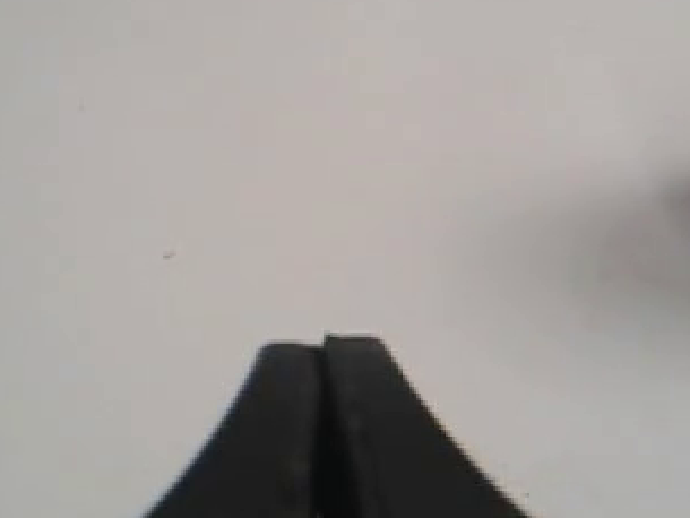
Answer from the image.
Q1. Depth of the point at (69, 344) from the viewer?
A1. About 35.4 cm.

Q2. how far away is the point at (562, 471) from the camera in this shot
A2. Its depth is about 31.5 cm.

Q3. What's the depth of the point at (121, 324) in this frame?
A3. The camera is 36.1 cm from the point at (121, 324).

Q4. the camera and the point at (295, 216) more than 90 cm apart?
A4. No.

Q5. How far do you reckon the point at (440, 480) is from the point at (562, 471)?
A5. Just about 23.6 cm.

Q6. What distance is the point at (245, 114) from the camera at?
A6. It's 46.3 cm away.

